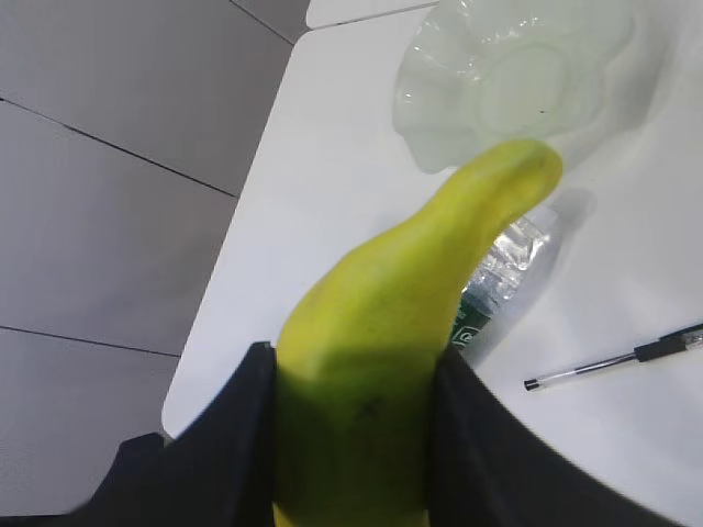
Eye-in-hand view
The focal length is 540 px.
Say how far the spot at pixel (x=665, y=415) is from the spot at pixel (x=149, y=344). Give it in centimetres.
113.5
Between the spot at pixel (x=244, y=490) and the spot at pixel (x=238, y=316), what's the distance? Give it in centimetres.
68.3
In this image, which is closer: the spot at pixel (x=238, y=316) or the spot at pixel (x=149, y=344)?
spot at pixel (x=238, y=316)
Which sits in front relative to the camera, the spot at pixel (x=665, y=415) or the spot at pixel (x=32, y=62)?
spot at pixel (x=665, y=415)
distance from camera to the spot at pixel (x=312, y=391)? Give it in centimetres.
9.1
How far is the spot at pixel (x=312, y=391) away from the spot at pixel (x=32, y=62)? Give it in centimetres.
109.9
